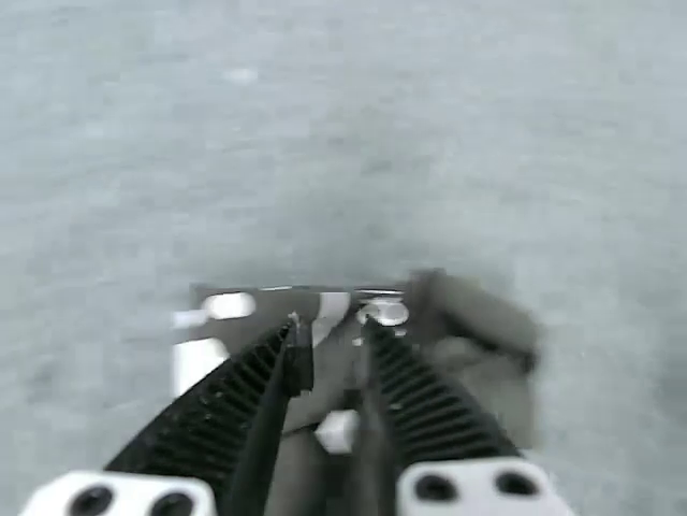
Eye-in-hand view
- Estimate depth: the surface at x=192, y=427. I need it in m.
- 0.091 m
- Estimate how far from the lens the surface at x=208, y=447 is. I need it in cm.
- 8.6 cm
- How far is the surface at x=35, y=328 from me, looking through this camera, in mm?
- 210 mm
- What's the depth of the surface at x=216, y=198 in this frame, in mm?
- 245 mm
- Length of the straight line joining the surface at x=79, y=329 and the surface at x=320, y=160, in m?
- 0.144 m
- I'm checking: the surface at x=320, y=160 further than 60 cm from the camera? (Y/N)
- N
